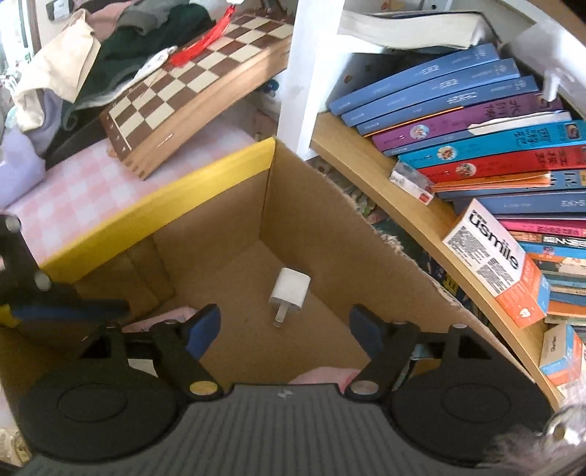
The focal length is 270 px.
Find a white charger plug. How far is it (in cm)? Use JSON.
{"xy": [289, 291], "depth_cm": 21.3}
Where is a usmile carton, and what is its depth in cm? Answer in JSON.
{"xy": [494, 263], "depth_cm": 20.7}
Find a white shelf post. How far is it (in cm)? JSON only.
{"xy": [303, 73], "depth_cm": 24.0}
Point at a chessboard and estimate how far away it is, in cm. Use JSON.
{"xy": [197, 84], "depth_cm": 26.1}
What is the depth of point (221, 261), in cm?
23.9
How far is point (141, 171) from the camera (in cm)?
27.9
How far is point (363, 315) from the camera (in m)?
0.12
